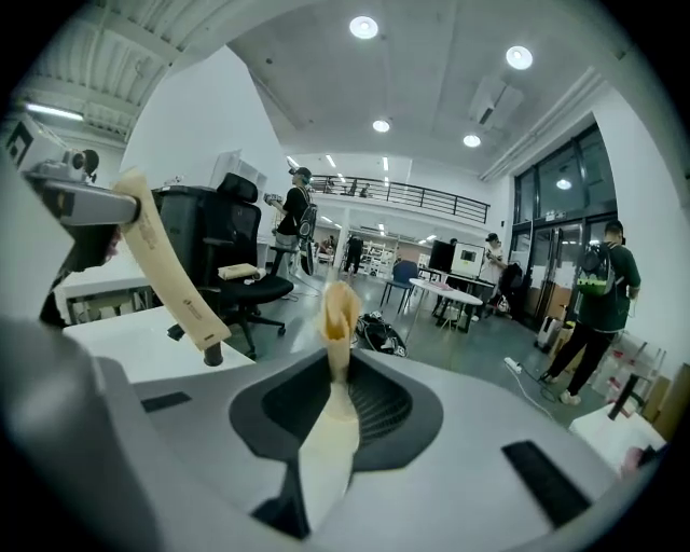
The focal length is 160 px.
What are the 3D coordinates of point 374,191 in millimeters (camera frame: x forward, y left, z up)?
(5874, -1172, 3075)

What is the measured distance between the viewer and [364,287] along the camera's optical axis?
375.6 centimetres

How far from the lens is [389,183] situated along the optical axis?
217.15 inches

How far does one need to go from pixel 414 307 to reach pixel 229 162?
386.8cm

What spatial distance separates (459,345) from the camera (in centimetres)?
153.9

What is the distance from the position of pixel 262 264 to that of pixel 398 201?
5.18m

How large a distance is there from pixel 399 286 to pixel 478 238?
4.70 m

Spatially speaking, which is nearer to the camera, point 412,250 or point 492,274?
point 492,274

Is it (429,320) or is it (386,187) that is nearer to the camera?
(429,320)

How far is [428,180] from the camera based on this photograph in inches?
209.14

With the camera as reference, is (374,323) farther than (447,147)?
No

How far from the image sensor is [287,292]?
110.7cm

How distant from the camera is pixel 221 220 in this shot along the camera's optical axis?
100.3 cm

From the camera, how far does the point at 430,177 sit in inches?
207.45

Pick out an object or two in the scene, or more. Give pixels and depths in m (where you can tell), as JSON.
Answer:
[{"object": "black office chair", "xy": [231, 260], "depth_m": 1.079}, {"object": "backpack", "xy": [595, 274]}]

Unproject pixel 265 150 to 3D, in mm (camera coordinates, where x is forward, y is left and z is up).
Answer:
(2663, 1596, 2443)

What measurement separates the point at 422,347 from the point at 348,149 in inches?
275.07

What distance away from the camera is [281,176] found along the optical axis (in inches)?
132.81
